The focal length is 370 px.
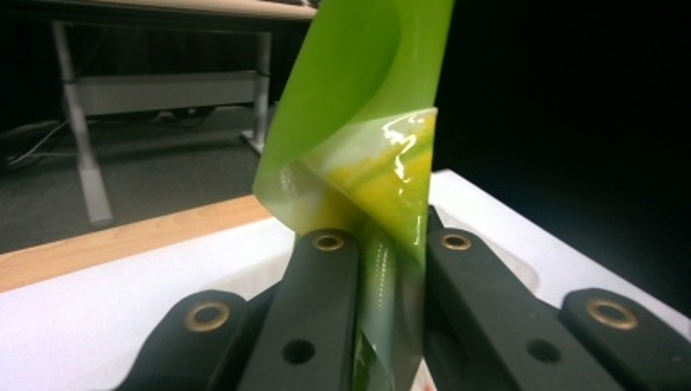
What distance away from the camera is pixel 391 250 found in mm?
83

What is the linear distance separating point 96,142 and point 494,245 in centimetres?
184.9

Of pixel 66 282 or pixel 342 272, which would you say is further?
pixel 66 282

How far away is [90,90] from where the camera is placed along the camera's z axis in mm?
1348

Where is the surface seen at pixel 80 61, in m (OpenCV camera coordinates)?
(-0.985, -0.497, 1.351)

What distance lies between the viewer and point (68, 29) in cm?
122.6

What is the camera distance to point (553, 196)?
0.600m

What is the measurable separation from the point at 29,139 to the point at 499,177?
1848mm

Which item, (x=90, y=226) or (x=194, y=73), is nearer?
(x=90, y=226)

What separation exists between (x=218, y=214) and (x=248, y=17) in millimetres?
797

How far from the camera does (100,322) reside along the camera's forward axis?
11.16 inches

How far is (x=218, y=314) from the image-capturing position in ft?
0.201

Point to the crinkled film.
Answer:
[373, 171]

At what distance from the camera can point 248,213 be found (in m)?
0.457

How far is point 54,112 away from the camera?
5.334ft

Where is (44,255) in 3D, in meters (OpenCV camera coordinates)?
(-0.285, 0.057, 0.345)

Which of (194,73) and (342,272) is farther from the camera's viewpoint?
(194,73)

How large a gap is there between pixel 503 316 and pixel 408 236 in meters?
0.028
